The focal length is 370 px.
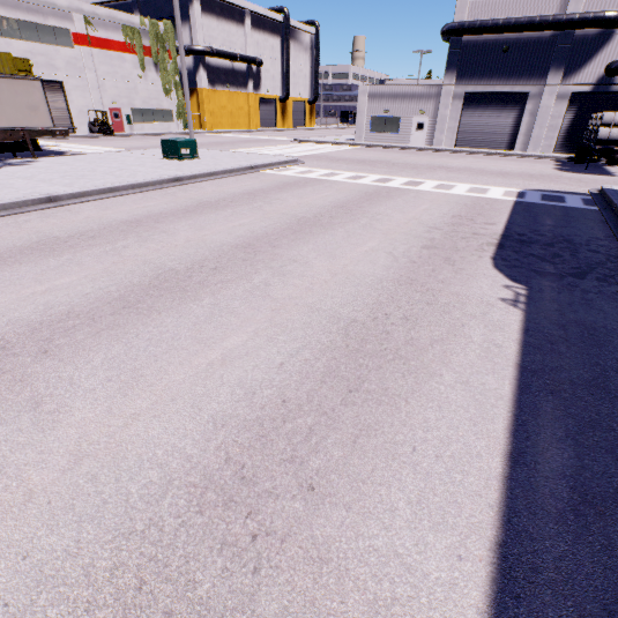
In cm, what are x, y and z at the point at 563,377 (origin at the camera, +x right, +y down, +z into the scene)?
(302, 82, 433)

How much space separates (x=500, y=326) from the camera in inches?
212

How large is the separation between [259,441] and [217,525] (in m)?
0.82

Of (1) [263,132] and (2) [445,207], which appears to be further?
(1) [263,132]

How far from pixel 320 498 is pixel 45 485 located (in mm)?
2198

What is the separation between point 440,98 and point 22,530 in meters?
39.6

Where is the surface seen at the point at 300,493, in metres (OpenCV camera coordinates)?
(-0.06, 1.48, 2.90)

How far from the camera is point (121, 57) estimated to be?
1586 inches

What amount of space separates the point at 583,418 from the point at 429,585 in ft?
8.38

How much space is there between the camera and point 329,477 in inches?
120

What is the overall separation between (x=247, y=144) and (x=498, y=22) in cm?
2209

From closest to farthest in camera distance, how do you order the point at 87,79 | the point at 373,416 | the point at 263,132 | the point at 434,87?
the point at 373,416
the point at 434,87
the point at 87,79
the point at 263,132

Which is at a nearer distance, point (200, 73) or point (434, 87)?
point (434, 87)

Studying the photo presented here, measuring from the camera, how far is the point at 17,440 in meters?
3.33

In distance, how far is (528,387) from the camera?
415cm

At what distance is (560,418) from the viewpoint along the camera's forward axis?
371cm

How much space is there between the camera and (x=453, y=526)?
2685mm

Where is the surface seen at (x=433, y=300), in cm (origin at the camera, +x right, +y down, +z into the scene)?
(207, -12, 611)

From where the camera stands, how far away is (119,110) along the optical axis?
136 ft

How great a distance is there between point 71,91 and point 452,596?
47814mm

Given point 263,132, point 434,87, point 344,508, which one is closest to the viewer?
point 344,508

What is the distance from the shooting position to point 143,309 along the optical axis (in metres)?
5.63

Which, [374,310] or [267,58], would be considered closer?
[374,310]
